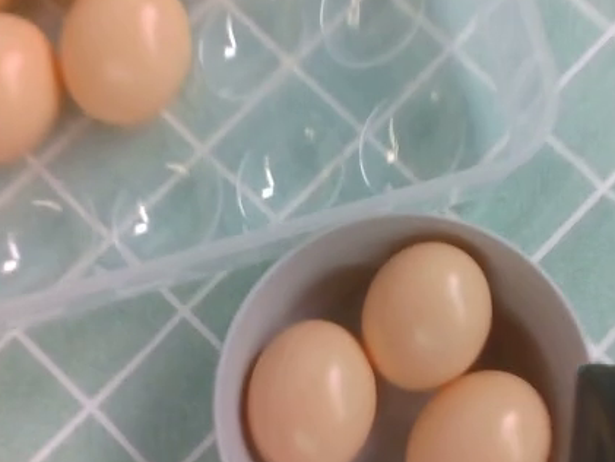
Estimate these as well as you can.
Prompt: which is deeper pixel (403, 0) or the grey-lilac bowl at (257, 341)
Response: pixel (403, 0)

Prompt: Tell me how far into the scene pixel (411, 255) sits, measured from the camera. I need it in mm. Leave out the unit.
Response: 294

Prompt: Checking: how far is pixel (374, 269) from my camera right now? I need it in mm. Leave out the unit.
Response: 315

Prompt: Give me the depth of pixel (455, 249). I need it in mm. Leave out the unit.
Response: 295

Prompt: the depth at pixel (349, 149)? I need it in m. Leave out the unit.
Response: 0.337

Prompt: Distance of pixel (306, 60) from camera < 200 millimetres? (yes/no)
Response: no

